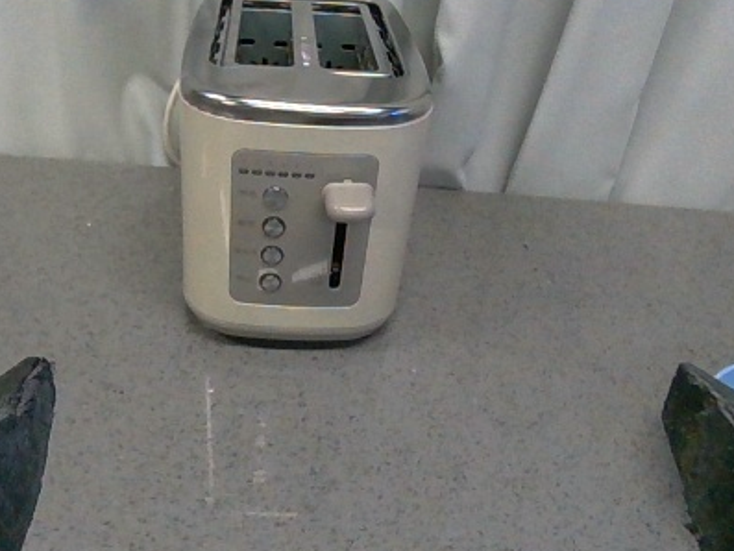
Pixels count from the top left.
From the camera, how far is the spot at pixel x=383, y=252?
0.468 m

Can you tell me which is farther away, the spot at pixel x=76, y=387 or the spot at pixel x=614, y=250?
the spot at pixel x=614, y=250

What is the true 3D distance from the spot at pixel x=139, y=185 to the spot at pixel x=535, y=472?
0.427 m

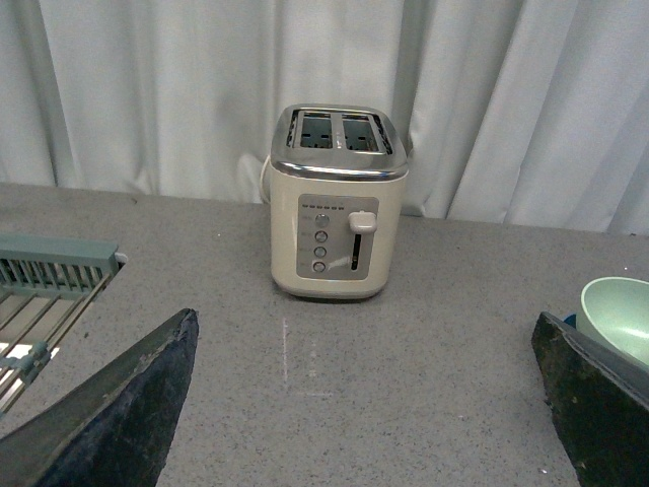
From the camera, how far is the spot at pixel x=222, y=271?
0.554 m

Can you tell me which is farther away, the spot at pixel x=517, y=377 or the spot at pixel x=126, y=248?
the spot at pixel x=126, y=248

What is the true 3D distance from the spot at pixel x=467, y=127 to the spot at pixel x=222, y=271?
0.435 m

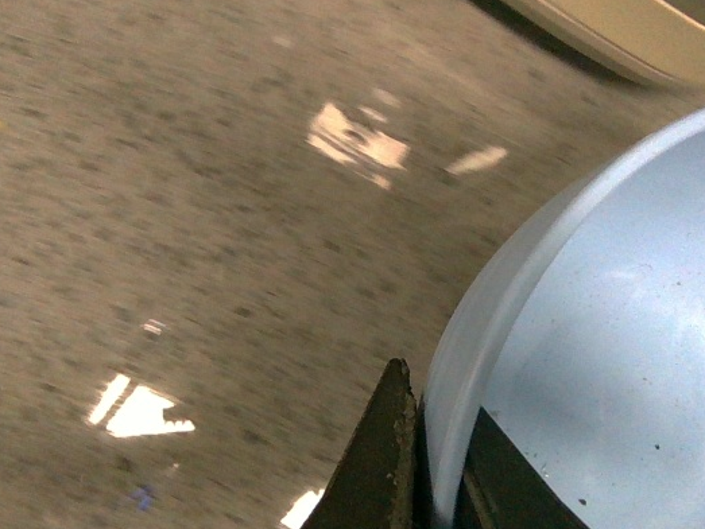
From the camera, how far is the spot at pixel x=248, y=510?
0.131 m

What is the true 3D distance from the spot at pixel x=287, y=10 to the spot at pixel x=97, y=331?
0.096 m

